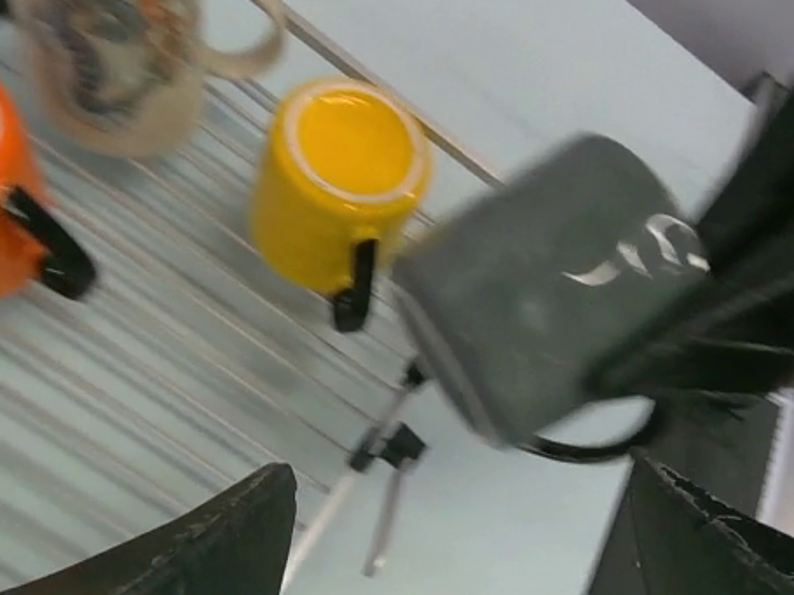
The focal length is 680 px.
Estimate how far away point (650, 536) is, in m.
0.14
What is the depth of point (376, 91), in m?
0.35
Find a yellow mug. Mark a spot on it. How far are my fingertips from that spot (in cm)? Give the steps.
Where the fingertips would meet: pixel (459, 479), depth ≈ 14.9 cm
Yellow mug: pixel (341, 175), depth ≈ 33.1 cm
Forward = object depth - fingertip depth = 33.1 - 14.9 = 18.2 cm
Right of the fingertips ≈ -6.0 cm
Down from the fingertips ≈ -12.6 cm
Straight-line distance = sqrt(forward^2 + right^2 + down^2) = sqrt(18.2^2 + (-6.0)^2 + (-12.6)^2) = 22.9 cm
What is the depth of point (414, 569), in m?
0.41
